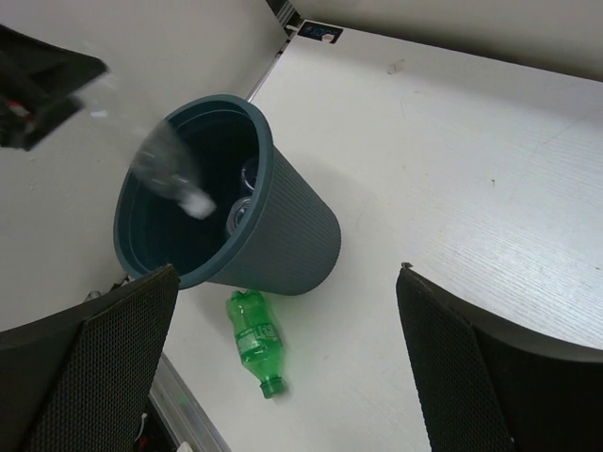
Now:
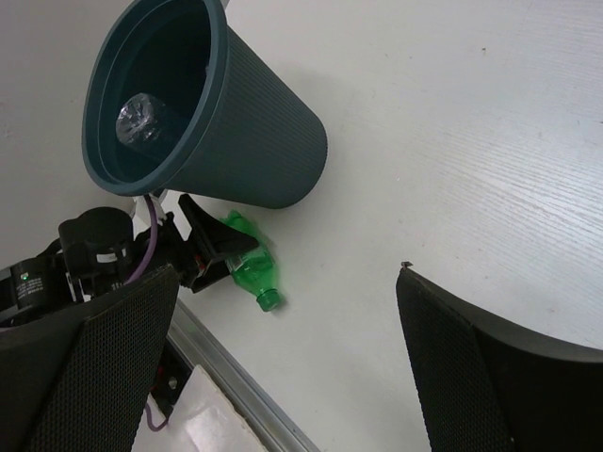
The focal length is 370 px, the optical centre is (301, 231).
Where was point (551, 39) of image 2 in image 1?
[552, 184]
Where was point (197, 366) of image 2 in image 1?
[183, 444]
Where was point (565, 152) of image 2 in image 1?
[563, 289]
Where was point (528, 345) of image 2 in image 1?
on the gripper
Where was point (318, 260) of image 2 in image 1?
[323, 352]
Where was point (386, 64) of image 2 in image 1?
[403, 176]
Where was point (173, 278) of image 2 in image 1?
on the gripper
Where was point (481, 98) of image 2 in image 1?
[489, 224]
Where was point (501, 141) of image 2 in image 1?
[506, 268]
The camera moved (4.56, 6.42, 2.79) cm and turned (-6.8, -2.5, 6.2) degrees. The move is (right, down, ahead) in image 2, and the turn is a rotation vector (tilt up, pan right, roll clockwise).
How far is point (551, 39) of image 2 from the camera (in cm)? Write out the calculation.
In image 1: (552, 184)
Lens distortion: small
Without the rotation = (552, 184) rotated by (6.8, 2.5, -6.2) degrees = (574, 107)
Disparity in y = 107 − 39 = 68 px
Pixels from centre = 107 − 231 = -124 px
Depth = (focal length × move down − pixels from centre × move ahead) / disparity = (370 × 6.42 − (-124) × 2.79) / 68 = (2375.4 − (-345.96)) / 68 = 2721.36 / 68 = 40.0 cm
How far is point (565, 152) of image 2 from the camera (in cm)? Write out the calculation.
In image 1: (563, 289)
Lens distortion: small
Without the rotation = (563, 289) rotated by (6.8, 2.5, -6.2) degrees = (589, 216)
Disparity in y = 216 − 152 = 64 px
Pixels from centre = 216 − 231 = -15 px
Depth = (focal length × move down − pixels from centre × move ahead) / disparity = (370 × 6.42 − (-15) × 2.79) / 64 = (2375.4 − (-41.85)) / 64 = 2417.25 / 64 = 37.8 cm
